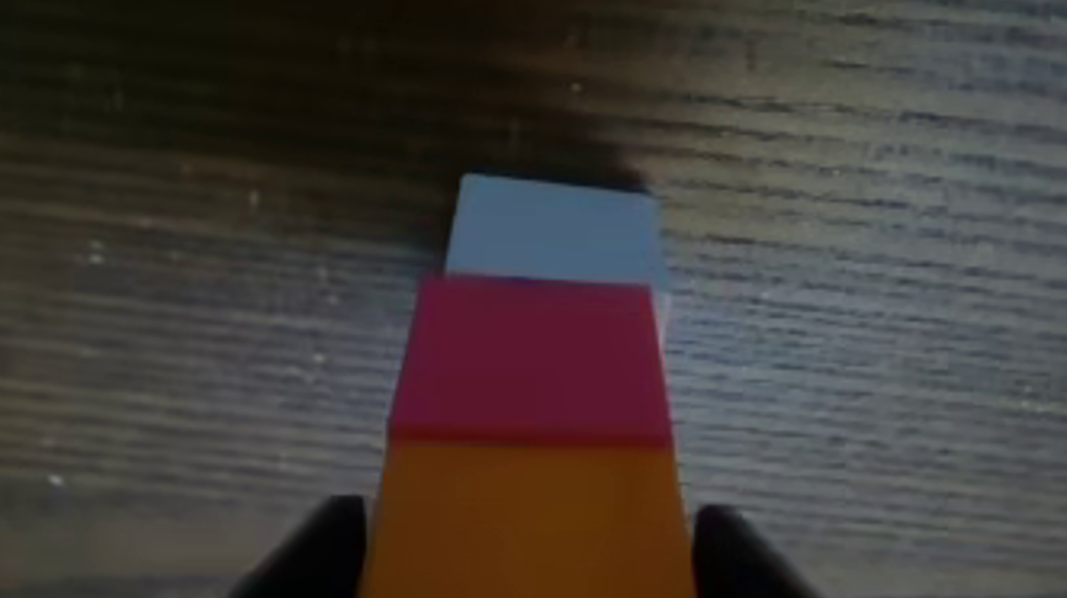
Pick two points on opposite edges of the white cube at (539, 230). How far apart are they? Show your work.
Physical span ≈ 2.7 cm
Endpoints: (458, 209), (666, 265)
Apparent span = √((666 - 458)² + (265 - 209)²) = 215 px
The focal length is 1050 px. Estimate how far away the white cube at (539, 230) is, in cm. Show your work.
Depth = focal length · physical span / apparent span = 1050 · 2.7 / 215 = 13.2 cm
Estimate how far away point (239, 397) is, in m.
0.155
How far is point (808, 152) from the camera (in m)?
0.137
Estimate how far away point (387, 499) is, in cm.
8.5
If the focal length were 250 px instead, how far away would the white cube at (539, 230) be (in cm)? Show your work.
Depth = focal length · physical span / apparent span = 250 · 2.7 / 215 = 3.1 cm
